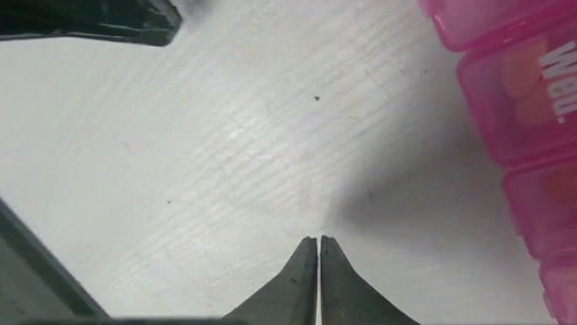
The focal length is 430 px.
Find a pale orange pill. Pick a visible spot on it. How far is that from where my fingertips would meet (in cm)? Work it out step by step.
Where the fingertips would meet: at (317, 247), depth: about 14.9 cm
Pale orange pill: at (520, 62), depth: about 8.7 cm
Ahead = object depth - fingertip depth = 8.7 - 14.9 = -6.2 cm
Right of the fingertips: about 4.2 cm
Down from the fingertips: about -4.5 cm
Straight-line distance = sqrt(ahead^2 + right^2 + down^2) = sqrt((-6.2)^2 + 4.2^2 + (-4.5)^2) = 8.7 cm
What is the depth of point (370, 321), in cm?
7.8
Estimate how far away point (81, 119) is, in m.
0.190
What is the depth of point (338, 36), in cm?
12.2
